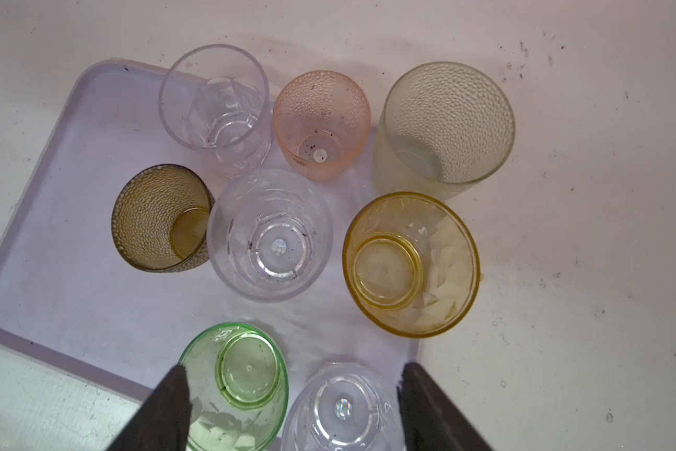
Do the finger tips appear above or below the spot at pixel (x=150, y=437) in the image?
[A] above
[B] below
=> [A]
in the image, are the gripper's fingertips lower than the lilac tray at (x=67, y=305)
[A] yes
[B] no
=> [A]
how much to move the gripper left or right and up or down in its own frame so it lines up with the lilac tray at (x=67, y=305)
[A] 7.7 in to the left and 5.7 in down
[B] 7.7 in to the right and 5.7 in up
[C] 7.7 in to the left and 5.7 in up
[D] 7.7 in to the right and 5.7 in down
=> [A]
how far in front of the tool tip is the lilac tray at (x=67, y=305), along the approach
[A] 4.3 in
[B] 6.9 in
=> [B]
